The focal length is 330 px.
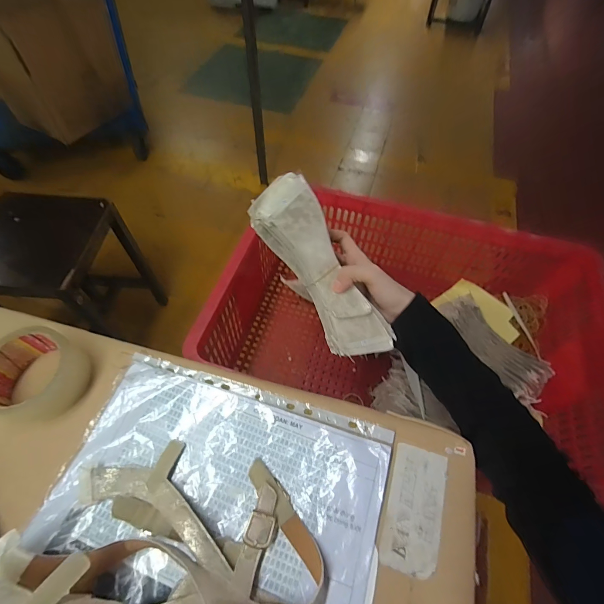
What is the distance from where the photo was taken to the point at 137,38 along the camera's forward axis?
85.39 inches

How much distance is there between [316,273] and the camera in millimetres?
379

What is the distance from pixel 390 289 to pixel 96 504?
1.199 ft

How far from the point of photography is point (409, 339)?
41.1 centimetres

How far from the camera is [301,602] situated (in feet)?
0.924

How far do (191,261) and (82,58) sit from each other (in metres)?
0.937

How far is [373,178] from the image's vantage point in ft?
5.744

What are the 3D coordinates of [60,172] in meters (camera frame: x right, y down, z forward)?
(-1.172, -0.628, 1.625)

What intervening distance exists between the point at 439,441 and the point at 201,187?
1.606 metres

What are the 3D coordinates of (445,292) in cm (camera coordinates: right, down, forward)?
(32.1, -2.2, 74.8)

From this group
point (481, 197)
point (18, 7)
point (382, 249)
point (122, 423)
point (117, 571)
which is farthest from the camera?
point (481, 197)

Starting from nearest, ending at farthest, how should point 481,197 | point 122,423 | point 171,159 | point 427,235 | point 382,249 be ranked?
1. point 122,423
2. point 427,235
3. point 382,249
4. point 481,197
5. point 171,159

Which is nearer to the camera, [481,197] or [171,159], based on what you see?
[481,197]

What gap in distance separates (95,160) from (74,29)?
515mm

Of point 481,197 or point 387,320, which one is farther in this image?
point 481,197

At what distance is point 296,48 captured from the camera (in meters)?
2.311

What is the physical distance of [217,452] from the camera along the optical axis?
1.116 ft

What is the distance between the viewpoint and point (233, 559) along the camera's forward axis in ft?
0.928

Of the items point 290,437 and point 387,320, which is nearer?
point 290,437

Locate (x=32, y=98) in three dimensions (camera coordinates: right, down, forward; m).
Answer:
(-1.098, -0.827, 1.361)

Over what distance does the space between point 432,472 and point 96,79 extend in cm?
186.5

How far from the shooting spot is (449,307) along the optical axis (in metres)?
0.646

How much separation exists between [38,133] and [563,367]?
2114mm
